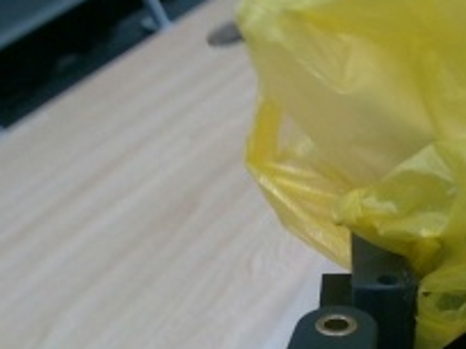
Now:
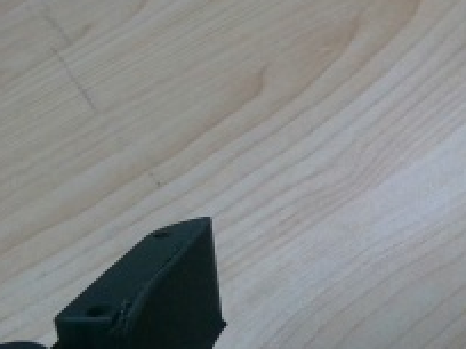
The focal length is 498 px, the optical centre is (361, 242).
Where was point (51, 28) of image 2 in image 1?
out of view
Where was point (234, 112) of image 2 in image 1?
out of view
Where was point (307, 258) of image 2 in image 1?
out of view
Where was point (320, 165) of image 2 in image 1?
out of view
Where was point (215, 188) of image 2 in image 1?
out of view
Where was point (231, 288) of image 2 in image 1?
out of view
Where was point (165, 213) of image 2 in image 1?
out of view
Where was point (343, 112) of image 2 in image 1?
out of view
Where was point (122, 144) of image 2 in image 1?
out of view
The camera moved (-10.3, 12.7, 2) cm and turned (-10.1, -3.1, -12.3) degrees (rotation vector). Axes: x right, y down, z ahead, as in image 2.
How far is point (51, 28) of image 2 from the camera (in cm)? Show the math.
Match in image 1: out of view, so can't triangulate
Depth by eye ≈ 25.3 cm
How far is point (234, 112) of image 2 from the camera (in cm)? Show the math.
Match in image 1: out of view, so can't triangulate
Depth by eye ≈ 20.5 cm
